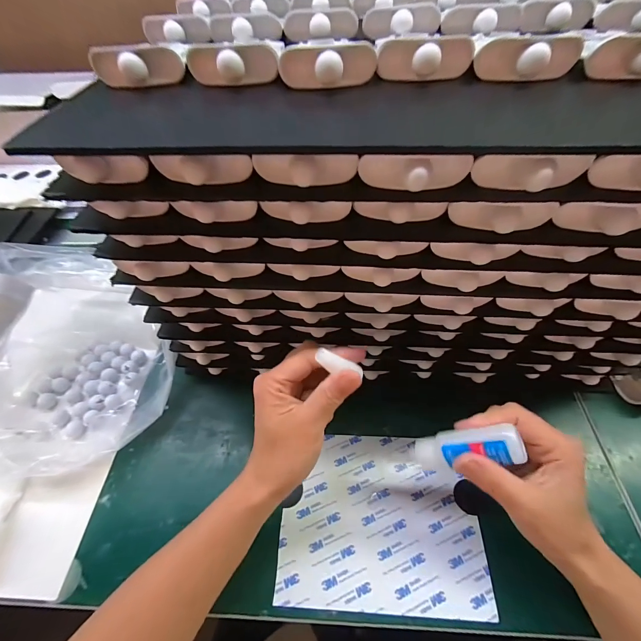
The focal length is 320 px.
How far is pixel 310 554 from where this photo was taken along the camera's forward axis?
10.79 inches

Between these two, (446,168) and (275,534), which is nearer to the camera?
(446,168)

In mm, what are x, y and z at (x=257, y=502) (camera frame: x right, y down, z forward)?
(-45, 130, 226)

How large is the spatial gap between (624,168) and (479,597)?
1.036 feet

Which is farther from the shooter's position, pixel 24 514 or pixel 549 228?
pixel 24 514

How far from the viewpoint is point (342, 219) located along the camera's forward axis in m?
0.20

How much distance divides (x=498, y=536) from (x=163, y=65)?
1.452ft

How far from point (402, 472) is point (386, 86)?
320mm

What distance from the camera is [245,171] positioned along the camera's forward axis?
0.18m

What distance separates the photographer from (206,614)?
24.2 centimetres

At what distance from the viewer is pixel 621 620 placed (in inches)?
8.33

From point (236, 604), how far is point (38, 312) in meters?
0.40

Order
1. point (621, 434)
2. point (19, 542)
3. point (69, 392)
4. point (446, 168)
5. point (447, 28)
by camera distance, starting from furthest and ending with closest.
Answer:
point (69, 392) → point (621, 434) → point (19, 542) → point (447, 28) → point (446, 168)

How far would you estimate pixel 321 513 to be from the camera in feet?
0.96

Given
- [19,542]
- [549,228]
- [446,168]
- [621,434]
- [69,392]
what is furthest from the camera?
[69,392]

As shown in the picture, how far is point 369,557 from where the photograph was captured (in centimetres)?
27.2

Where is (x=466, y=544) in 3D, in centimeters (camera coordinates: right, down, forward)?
(12.6, 19.4, 27.5)

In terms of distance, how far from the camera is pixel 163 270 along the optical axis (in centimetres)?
24.8

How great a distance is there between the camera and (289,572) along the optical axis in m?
0.27

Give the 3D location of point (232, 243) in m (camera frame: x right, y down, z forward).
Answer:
(-0.063, -0.055, 0.227)

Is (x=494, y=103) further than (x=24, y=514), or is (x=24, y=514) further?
(x=24, y=514)

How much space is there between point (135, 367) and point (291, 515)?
0.825ft

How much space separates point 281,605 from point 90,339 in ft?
1.18
